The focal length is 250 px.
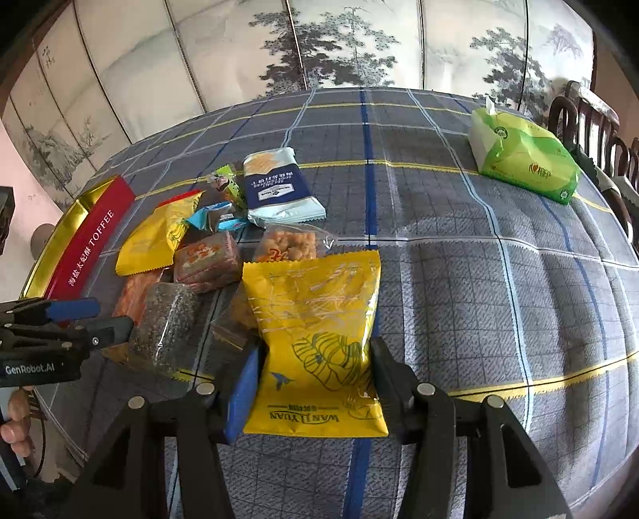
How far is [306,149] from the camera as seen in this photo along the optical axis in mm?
266

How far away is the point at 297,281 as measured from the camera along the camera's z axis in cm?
12.3

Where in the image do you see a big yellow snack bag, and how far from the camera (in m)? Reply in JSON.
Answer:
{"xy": [320, 339], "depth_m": 0.103}

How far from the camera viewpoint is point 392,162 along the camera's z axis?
22.7 centimetres

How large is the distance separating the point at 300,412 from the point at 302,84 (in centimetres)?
105.7

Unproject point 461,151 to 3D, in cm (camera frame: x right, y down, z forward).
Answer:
(17.9, -15.3, 23.3)

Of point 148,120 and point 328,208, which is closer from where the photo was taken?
point 328,208

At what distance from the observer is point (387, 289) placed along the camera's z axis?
14.8 centimetres

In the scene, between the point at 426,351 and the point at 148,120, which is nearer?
the point at 426,351

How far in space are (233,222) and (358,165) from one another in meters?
0.137

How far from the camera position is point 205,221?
0.605ft

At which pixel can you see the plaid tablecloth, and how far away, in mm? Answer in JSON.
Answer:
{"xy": [499, 280], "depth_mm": 133}

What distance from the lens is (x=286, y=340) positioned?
10.4 centimetres

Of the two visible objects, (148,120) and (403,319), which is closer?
(403,319)

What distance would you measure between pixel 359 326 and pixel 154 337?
12.2 cm

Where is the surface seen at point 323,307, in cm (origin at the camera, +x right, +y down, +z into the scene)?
(0.4, 1.4, 11.2)

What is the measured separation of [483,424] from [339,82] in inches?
42.20

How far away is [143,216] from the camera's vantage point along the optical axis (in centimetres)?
25.3

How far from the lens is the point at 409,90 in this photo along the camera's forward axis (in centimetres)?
39.0
